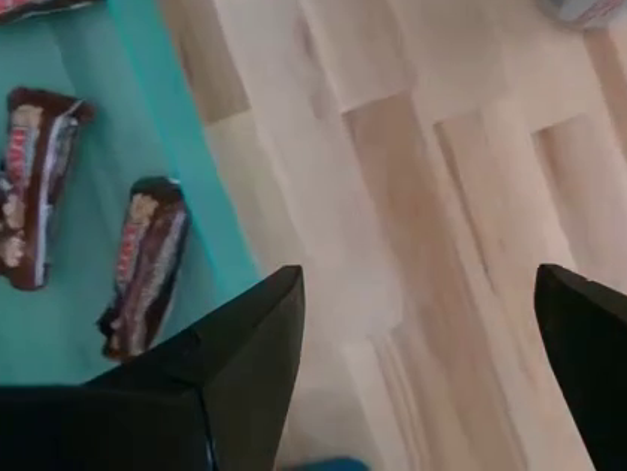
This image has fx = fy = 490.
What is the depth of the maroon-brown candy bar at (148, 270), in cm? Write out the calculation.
True span ≈ 2.8 cm
Opposite edges: (117, 263), (175, 277)
Span in pixels = √((175 − 117)² + (277 − 263)²) = 60 px
Distance = focal length × true span ÷ span in pixels = 490 × 2.8 ÷ 60 = 22.9 cm
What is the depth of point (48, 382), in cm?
26.8
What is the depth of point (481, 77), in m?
0.256
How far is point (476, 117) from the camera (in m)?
0.257
